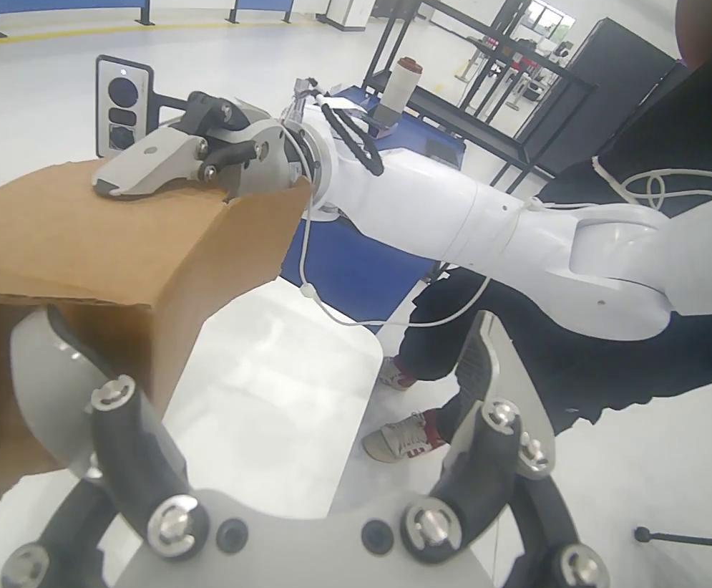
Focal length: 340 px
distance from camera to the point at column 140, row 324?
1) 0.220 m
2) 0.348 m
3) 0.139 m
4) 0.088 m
4
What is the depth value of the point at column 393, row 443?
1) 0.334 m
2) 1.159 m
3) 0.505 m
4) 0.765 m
2
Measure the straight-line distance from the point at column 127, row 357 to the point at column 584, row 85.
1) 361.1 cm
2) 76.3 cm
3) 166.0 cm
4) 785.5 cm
3
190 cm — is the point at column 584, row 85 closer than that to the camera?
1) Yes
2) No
1
